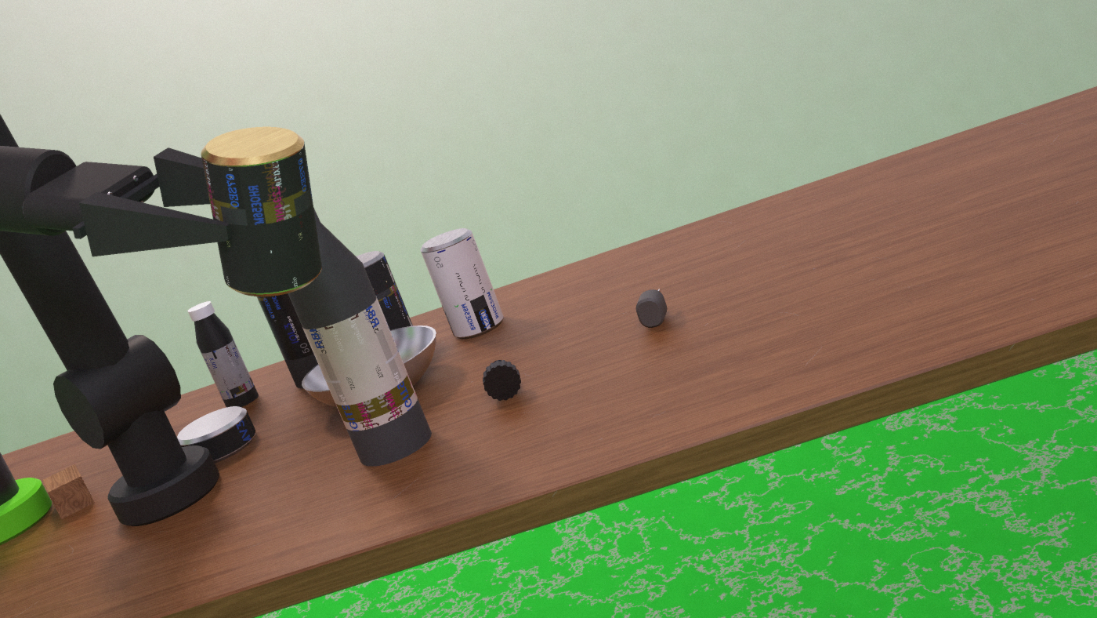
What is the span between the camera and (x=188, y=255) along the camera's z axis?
372.4cm

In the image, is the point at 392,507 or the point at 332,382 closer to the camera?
the point at 392,507

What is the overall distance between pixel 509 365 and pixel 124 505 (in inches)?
16.51

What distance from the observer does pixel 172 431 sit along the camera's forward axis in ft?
4.058

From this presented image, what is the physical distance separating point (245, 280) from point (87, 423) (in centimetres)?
42.0

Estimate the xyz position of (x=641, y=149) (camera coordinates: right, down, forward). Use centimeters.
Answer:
(26.8, -46.0, 338.9)

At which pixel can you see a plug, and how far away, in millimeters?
(651, 308), 1237 millimeters

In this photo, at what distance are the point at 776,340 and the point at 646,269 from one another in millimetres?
366

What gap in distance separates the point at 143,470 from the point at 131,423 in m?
0.052

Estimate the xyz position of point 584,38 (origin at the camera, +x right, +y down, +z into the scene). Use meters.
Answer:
(0.100, -0.760, 3.301)

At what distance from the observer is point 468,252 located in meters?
1.399

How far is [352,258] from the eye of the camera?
1112 millimetres

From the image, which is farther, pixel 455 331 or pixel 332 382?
pixel 455 331

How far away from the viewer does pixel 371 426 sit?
1.130 m

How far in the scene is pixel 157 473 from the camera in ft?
3.986

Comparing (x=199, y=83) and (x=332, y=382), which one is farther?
(x=199, y=83)

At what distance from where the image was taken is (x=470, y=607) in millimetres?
2350

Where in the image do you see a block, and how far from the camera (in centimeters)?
(68,491), 131.4 centimeters

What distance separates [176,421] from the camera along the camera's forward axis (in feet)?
4.984
